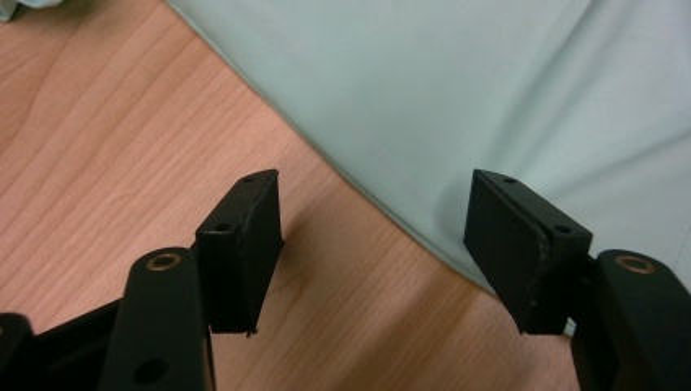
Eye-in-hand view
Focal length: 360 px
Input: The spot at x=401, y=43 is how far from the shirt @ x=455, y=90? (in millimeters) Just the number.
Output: 27
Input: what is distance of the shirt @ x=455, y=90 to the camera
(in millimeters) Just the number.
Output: 124
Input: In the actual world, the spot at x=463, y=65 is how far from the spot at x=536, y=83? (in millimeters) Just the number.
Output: 26
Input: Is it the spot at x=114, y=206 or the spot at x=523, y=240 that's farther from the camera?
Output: spot at x=114, y=206
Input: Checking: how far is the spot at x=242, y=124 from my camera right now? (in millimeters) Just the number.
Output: 123
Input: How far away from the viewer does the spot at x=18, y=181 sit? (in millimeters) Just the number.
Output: 120
